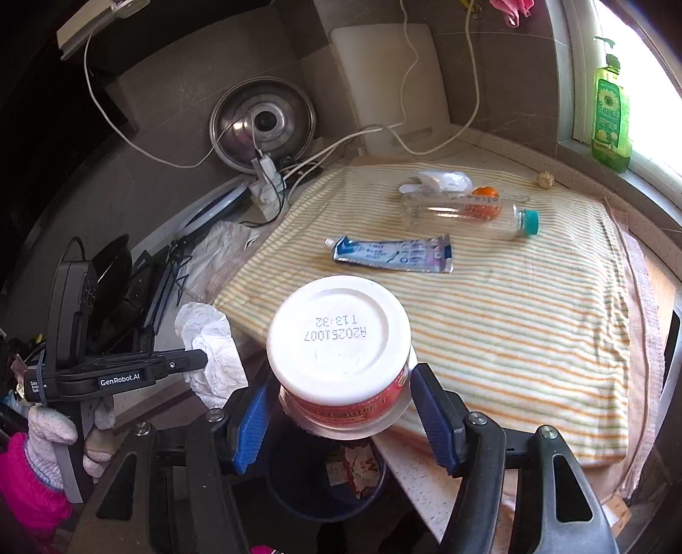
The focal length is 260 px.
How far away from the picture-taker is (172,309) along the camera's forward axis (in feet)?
1.382

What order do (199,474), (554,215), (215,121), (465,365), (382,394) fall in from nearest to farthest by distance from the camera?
1. (199,474)
2. (382,394)
3. (465,365)
4. (554,215)
5. (215,121)

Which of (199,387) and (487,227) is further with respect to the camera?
(487,227)

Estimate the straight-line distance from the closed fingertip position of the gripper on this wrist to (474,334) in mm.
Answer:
154

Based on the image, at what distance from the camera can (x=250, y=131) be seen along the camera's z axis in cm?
57.4

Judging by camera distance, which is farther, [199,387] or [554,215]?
[554,215]

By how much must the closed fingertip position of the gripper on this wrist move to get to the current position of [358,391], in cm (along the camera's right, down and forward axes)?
(0.4, -0.4, -4.4)

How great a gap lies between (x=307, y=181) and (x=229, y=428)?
0.620 meters

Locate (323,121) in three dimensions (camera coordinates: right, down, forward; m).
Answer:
(-0.059, -0.512, 0.651)

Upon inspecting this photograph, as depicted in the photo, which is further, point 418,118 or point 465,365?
point 418,118

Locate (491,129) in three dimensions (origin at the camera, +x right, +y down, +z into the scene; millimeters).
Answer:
(367, -413, 482)

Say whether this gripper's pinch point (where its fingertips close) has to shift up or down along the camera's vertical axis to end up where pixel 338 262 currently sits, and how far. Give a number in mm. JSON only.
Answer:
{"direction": "up", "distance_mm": 80}

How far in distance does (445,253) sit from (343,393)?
26.7 cm

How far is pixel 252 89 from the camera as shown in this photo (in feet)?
1.735

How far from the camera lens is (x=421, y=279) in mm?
297

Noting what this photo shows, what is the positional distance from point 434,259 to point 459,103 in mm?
543

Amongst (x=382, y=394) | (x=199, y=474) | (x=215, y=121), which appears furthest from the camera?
(x=215, y=121)

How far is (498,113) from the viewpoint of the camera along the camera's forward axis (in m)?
0.433

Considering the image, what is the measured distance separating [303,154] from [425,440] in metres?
0.791

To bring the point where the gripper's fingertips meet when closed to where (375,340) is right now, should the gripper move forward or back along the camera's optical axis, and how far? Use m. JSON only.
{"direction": "back", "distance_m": 0.035}

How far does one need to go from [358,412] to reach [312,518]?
1.429 feet

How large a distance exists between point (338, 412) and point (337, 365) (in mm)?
18

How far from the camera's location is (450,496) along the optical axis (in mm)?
155

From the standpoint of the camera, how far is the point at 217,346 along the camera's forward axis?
9.52 inches

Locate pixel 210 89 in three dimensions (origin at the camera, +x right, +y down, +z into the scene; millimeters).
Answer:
(-365, -563, 482)

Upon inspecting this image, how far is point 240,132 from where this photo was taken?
570 mm

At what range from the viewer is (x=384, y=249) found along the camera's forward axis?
0.345 metres
